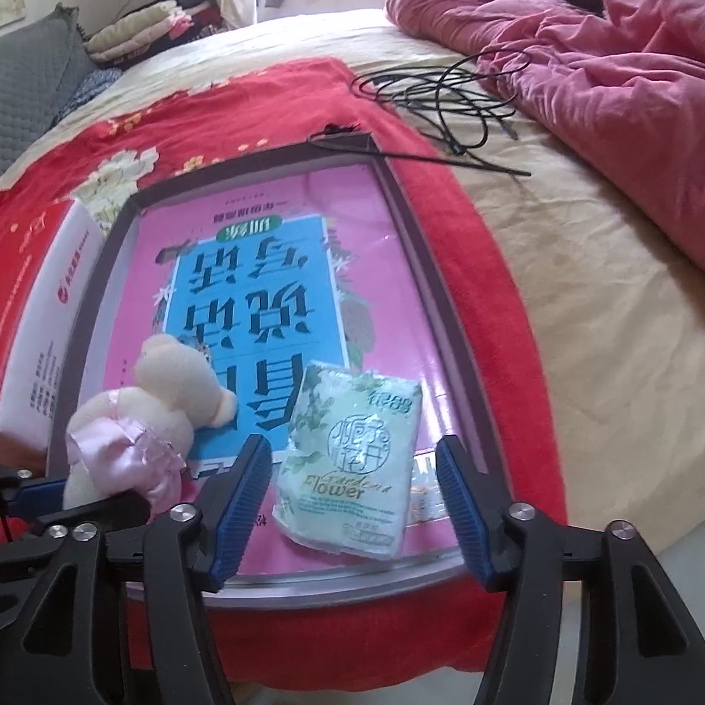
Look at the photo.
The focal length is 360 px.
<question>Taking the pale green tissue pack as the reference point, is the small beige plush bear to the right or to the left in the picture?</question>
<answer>Left</answer>
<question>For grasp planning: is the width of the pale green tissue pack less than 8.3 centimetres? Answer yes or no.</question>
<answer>Yes</answer>
